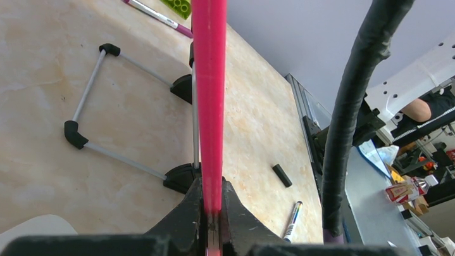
(1) What forward advance puts the fingertips level with the marker at 181,28? Tell me briefly.
Solution: 0.402 m in the pointing direction.
(2) Quick one: lateral offset from the jaws to the marker at 181,28? Tell me briefly.
Solution: 0.057 m left, approximately.
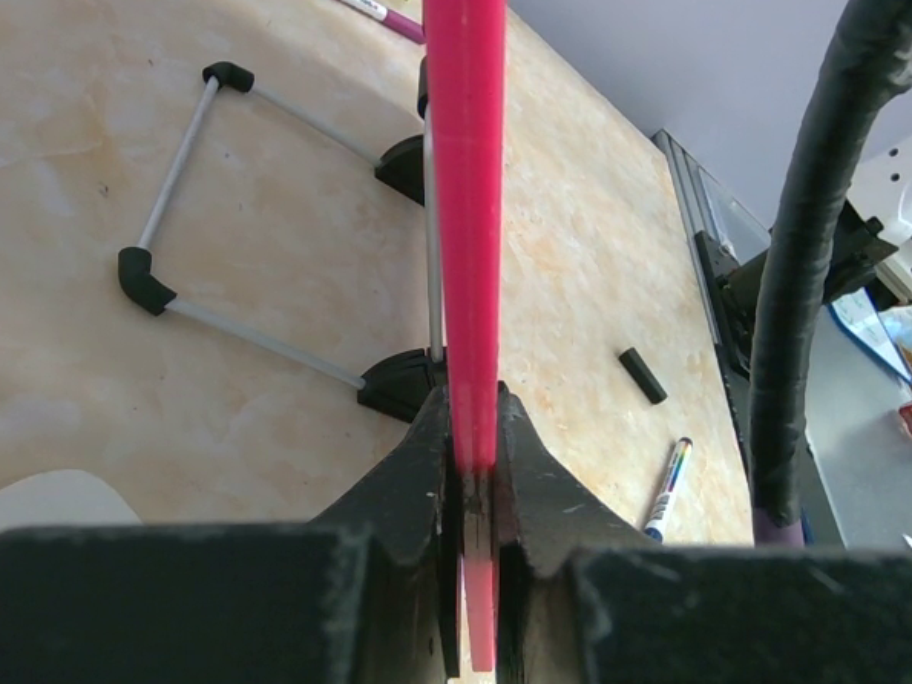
(3) What forward advance puts the fingertips level with the marker at 399,23? Tell me briefly.
Solution: 0.405 m in the pointing direction.
(4) Quick one: lateral offset from the jaws to the marker at 399,23? Tell me briefly.
Solution: 0.058 m left, approximately.
